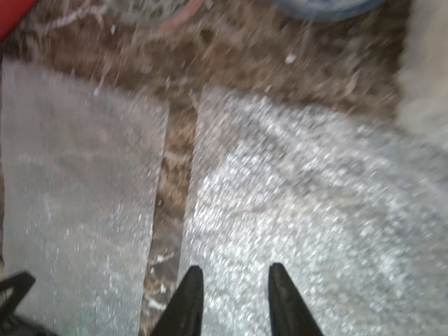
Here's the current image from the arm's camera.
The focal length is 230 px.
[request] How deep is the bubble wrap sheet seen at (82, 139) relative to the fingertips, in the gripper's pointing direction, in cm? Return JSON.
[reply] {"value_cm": 21.1}
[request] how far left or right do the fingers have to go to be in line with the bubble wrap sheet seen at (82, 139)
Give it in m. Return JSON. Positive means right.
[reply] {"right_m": -0.207}
